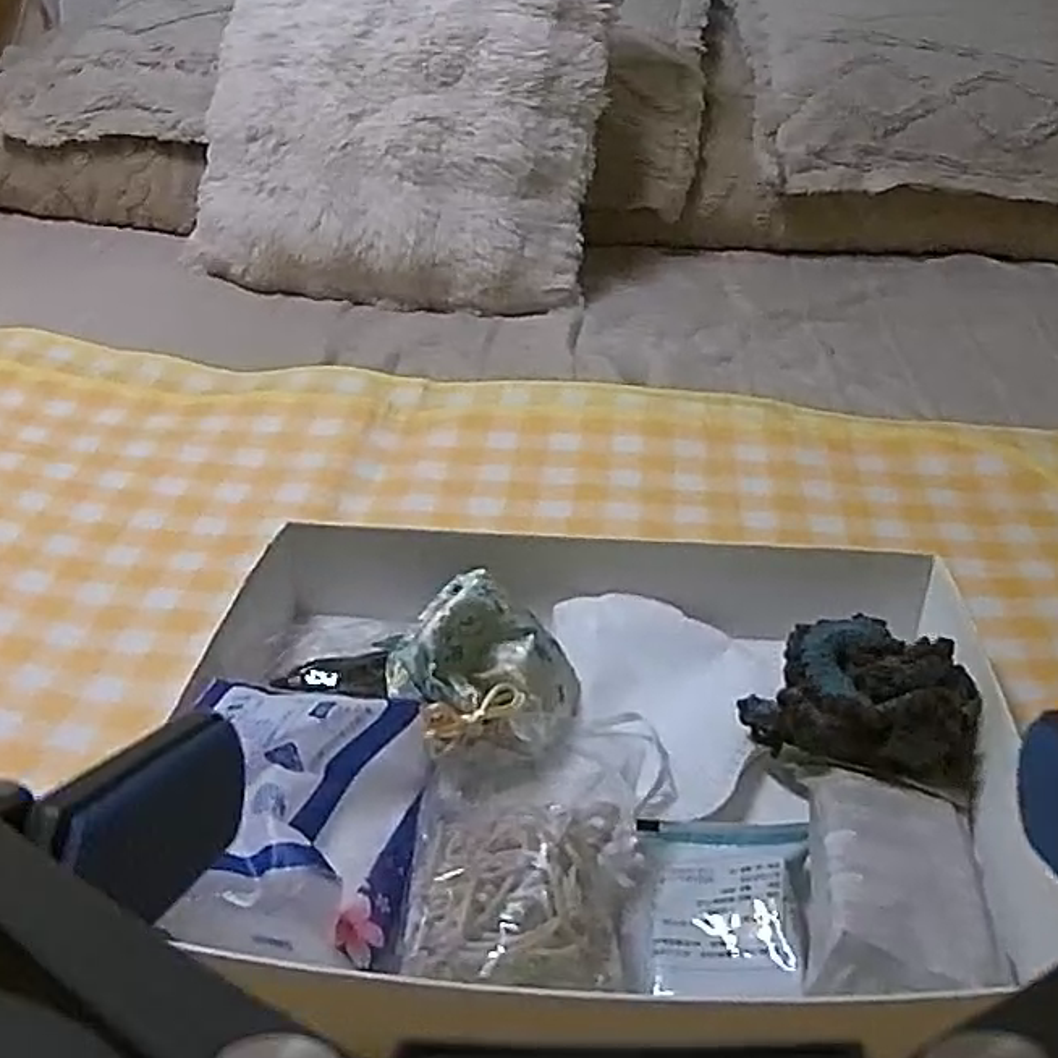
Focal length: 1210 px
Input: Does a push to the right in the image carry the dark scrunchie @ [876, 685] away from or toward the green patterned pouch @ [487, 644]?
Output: away from
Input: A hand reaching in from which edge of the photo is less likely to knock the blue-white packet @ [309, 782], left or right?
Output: right
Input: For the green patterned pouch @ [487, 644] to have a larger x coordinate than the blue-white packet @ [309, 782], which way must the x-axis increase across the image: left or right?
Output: right
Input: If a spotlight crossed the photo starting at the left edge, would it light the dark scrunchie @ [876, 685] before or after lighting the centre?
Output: after
